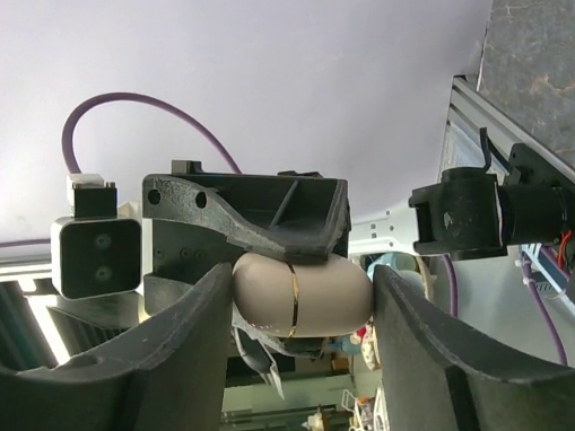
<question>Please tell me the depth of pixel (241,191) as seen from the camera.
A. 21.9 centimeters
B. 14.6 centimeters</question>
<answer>A.</answer>
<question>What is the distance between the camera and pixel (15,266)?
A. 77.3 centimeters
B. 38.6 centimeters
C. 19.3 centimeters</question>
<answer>A.</answer>
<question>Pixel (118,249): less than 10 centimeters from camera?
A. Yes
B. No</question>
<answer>B.</answer>
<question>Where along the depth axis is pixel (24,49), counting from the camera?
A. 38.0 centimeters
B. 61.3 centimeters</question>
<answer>B.</answer>
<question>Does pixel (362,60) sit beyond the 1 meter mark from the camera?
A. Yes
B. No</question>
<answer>B.</answer>
